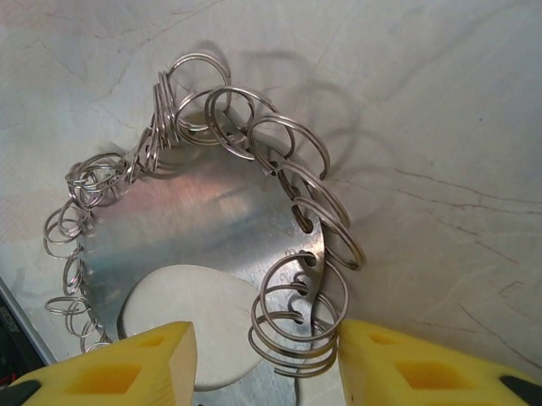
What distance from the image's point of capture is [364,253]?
9.1cm

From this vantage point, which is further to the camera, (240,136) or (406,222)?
(240,136)

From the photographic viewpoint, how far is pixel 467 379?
0.211ft

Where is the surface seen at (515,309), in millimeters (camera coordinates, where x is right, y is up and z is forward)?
(47, -21, 72)

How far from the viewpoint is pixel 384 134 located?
8.3 cm

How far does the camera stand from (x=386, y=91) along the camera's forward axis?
0.266ft

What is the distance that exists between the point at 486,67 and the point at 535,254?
0.035 meters

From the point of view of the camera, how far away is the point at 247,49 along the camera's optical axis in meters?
0.105

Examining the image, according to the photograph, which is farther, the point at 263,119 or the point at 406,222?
the point at 263,119

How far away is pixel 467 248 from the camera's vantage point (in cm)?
7.6

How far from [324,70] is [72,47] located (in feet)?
0.483

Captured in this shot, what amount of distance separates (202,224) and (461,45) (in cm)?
9.3

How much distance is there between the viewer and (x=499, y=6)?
0.216ft

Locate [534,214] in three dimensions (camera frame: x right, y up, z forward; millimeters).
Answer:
(47, -2, 68)

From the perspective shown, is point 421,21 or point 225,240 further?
point 225,240

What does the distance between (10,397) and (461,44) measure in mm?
101

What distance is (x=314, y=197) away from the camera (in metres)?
0.097

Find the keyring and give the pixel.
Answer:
(199,218)
